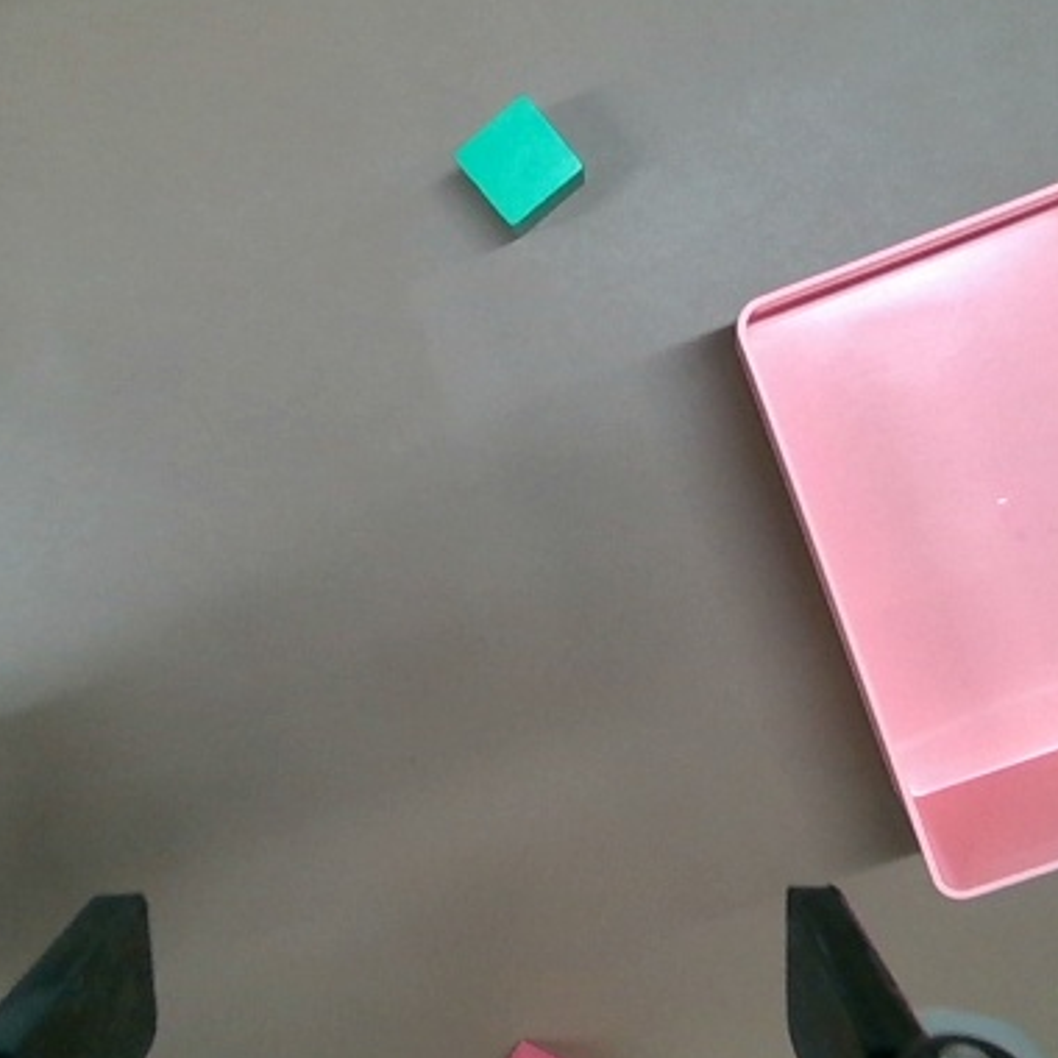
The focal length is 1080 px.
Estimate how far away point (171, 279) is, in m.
0.620
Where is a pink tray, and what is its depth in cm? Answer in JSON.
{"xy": [1045, 424], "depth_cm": 60.4}
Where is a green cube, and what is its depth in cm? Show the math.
Location: (519, 160)
Edge pixels: (488, 126), (555, 204)
Size in pixels = √((555 − 488)² + (204 − 126)²) = 103 px
Physical size ≈ 5.2 cm
Depth = focal length × physical size ÷ size in pixels = 1080 × 5.2 ÷ 103 = 54.5 cm
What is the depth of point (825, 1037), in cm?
12.7
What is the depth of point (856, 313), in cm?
59.9
